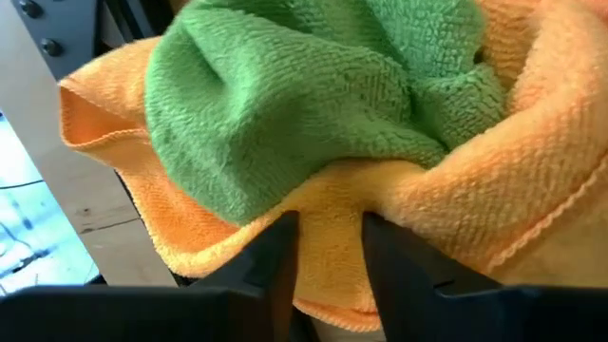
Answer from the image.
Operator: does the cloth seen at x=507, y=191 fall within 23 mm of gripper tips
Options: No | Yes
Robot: No
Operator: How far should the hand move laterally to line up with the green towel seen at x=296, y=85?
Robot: left: 12 mm
